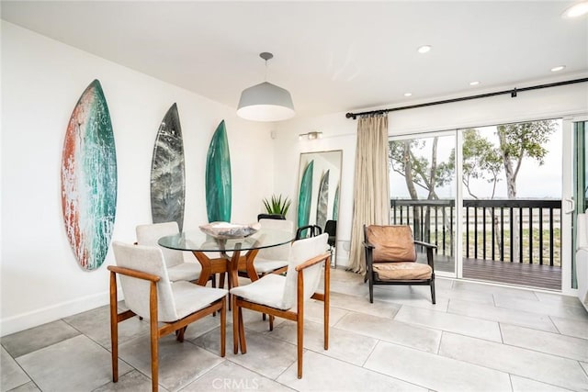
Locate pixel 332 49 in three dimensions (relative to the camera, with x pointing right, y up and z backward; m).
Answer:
(0.36, 1.40, -2.69)

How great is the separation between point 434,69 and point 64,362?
417 cm

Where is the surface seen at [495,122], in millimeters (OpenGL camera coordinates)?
(2548, 929, -3578)

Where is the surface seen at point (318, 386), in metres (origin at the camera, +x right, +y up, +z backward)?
(0.15, -1.13, -1.69)

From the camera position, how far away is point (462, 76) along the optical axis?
328 centimetres

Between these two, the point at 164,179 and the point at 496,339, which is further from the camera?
the point at 164,179

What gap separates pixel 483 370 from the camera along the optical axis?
185 centimetres

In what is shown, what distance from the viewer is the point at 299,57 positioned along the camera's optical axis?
285cm

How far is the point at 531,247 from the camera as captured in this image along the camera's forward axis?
15.1 ft

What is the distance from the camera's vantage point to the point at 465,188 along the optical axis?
467 cm

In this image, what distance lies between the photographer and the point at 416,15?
7.13 ft

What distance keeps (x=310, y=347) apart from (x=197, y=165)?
9.24ft

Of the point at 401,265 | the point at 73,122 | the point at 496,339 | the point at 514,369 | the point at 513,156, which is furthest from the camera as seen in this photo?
the point at 513,156

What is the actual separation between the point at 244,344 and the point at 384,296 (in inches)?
71.7

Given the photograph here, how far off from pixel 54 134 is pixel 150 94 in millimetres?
1116

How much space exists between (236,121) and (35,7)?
8.82 ft

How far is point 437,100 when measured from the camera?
12.9 feet

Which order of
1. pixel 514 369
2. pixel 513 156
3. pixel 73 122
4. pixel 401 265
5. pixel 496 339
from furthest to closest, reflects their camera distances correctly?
1. pixel 513 156
2. pixel 401 265
3. pixel 73 122
4. pixel 496 339
5. pixel 514 369

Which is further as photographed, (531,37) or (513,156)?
(513,156)

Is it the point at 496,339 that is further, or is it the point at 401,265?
the point at 401,265

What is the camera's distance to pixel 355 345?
7.04 ft

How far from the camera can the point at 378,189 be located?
4.21 m

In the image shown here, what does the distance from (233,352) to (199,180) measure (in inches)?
99.5
